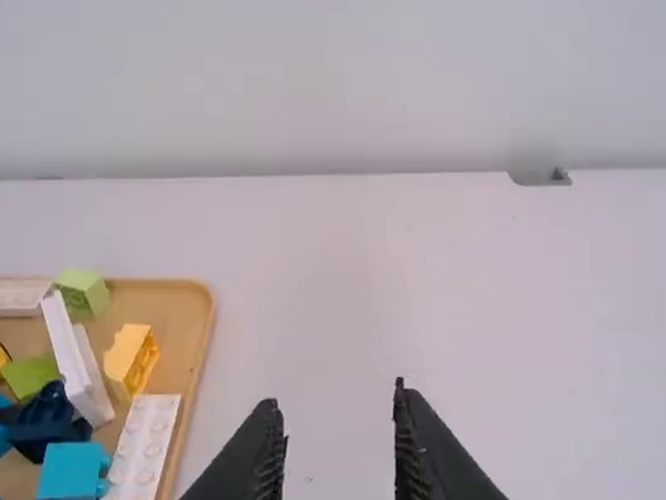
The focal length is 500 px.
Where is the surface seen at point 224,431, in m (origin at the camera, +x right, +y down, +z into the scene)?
(-0.071, 0.118, 0.324)

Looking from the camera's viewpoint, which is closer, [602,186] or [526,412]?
[526,412]

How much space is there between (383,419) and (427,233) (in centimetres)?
20.7

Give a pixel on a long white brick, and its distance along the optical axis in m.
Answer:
(140,463), 0.294 m

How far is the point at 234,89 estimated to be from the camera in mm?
526

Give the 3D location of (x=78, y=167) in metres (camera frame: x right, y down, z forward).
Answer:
(-0.301, -0.097, 0.581)

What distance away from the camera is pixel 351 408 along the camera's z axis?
33.6 centimetres

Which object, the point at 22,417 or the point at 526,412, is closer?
the point at 22,417

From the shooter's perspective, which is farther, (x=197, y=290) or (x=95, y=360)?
(x=197, y=290)

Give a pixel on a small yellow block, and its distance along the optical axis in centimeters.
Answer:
(132,361), 32.5 centimeters

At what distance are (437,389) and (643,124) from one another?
43.3 centimetres

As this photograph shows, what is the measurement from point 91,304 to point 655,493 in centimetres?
40.5

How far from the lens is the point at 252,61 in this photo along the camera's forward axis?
1.668 feet

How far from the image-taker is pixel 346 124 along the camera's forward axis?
0.56m

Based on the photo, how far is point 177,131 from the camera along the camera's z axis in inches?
21.85

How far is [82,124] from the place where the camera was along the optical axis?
54.7 centimetres

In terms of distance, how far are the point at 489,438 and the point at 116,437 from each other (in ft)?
0.78

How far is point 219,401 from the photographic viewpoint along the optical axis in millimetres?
340

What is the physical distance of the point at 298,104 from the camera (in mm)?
539
